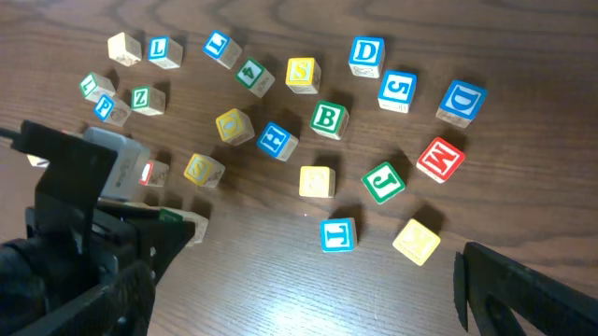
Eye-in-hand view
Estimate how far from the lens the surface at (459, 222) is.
284 millimeters

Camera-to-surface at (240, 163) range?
369 millimeters

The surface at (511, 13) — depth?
292 millimeters

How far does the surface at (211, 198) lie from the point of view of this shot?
376 millimeters

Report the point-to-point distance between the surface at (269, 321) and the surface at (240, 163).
182 millimeters

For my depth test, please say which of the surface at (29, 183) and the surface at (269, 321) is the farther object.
The surface at (29, 183)

